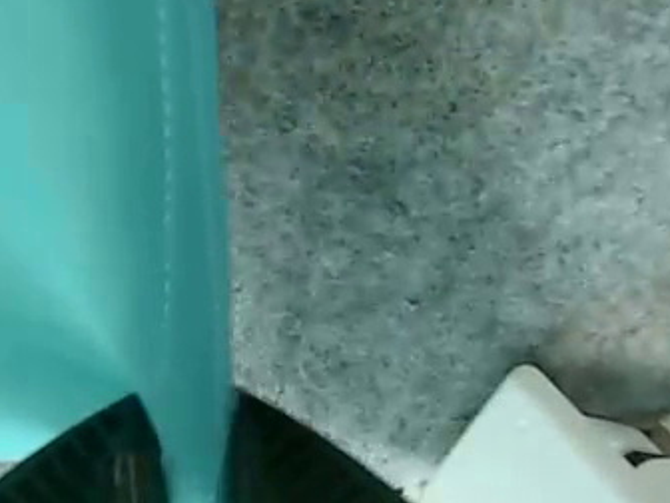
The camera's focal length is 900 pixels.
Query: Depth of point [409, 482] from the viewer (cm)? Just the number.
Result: 20.3
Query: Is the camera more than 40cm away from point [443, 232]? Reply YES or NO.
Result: NO
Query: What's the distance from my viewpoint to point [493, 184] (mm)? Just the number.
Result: 173
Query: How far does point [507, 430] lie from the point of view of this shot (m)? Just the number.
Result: 0.175
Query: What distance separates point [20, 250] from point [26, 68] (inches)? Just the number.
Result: 1.2
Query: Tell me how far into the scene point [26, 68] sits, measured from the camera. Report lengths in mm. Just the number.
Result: 126
